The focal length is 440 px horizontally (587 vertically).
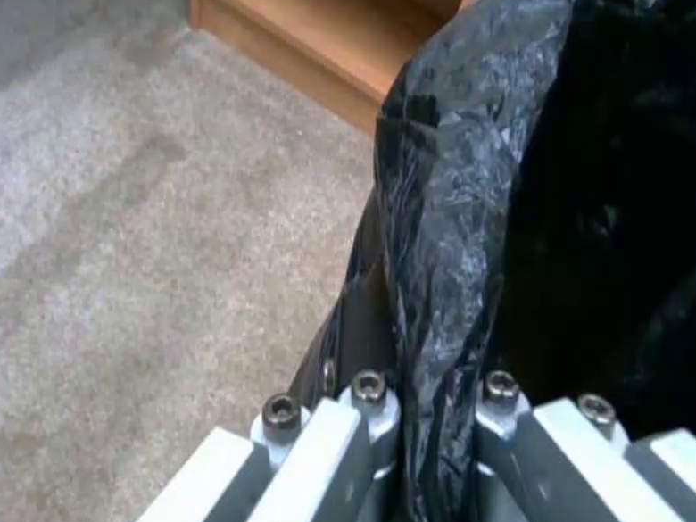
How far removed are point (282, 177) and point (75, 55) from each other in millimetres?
298

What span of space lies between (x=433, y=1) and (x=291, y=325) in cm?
60.8

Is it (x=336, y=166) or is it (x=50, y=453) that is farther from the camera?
(x=336, y=166)

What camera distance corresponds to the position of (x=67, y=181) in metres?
0.488

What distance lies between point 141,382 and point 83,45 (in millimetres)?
408

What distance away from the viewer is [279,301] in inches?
19.31

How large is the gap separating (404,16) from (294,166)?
349 mm

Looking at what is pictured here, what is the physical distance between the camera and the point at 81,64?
0.590 m

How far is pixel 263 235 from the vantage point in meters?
0.532

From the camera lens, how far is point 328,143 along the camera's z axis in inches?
25.88

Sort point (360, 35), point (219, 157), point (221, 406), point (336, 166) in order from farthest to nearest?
point (360, 35), point (336, 166), point (219, 157), point (221, 406)

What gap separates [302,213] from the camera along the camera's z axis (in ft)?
1.868

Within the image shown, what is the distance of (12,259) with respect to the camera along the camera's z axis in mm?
424

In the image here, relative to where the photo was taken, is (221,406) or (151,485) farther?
(221,406)

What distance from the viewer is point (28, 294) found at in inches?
16.16

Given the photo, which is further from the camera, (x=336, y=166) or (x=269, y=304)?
(x=336, y=166)

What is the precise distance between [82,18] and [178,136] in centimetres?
22.2

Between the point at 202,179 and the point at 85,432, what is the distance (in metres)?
0.261

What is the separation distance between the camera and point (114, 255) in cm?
45.7

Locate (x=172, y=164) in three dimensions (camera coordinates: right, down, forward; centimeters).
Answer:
(-21.4, -8.8, 54.6)

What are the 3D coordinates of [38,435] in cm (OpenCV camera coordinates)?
(-24.8, 10.6, 35.4)

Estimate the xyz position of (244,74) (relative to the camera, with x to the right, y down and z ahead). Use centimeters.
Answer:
(-15.7, -21.4, 68.3)

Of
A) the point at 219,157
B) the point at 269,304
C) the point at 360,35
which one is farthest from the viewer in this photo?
the point at 360,35
